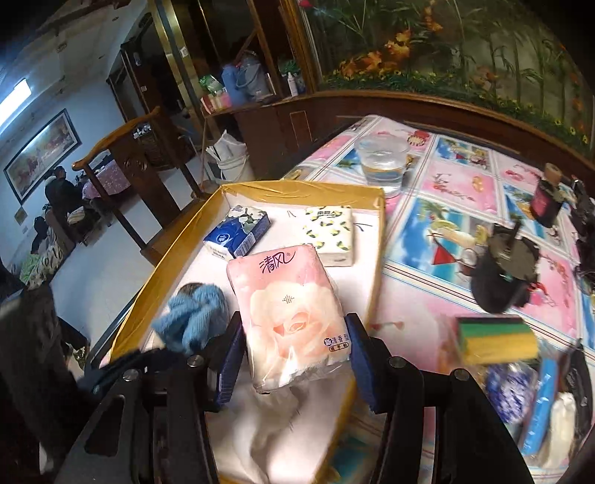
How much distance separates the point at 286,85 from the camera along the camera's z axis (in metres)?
1.233

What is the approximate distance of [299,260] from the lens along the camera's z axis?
13.7 centimetres

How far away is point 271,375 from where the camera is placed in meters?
0.095

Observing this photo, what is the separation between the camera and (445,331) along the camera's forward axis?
16.8 cm

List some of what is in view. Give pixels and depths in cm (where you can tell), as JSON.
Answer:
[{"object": "dark bottle", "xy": [546, 197]}, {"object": "pink rose-printed tissue pack", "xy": [290, 312], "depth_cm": 11.1}, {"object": "yellow-green sponge", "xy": [498, 338]}, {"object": "patterned tablecloth", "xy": [457, 186], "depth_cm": 29.1}]

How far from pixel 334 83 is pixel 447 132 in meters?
1.001

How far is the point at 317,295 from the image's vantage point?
0.392 ft

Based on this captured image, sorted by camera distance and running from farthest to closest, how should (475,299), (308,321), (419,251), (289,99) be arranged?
(289,99) > (419,251) > (475,299) > (308,321)

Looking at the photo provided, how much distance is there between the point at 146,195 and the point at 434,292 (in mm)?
1052

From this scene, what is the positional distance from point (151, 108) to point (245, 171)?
95.70 inches

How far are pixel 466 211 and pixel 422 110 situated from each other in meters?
1.018

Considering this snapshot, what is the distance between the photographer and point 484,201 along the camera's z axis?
255mm

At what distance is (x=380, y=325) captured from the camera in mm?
192

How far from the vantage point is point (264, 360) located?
3.87 inches

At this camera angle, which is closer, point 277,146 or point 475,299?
point 475,299

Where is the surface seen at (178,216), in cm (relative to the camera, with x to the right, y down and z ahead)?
(-55.6, -19.5, 98.7)

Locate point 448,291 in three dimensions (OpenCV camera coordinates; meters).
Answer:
(0.157, 0.035, 0.192)
